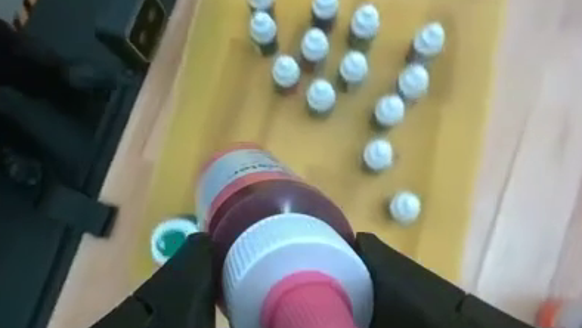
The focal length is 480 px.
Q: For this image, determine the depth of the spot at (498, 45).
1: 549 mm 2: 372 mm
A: 2
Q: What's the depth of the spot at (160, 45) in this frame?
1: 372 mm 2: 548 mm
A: 1
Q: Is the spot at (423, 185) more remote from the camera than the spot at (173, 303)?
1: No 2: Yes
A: 2
